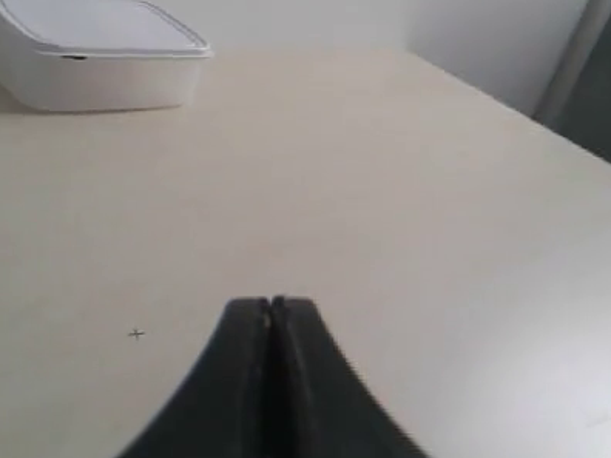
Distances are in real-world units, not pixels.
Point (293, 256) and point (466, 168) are 31 cm apart.
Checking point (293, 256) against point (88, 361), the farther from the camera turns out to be point (293, 256).
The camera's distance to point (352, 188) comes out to 68 cm.
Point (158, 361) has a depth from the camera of 42 cm.
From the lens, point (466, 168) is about 80 cm away.
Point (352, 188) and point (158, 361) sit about 30 cm from each other.
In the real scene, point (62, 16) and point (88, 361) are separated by 36 cm, point to point.
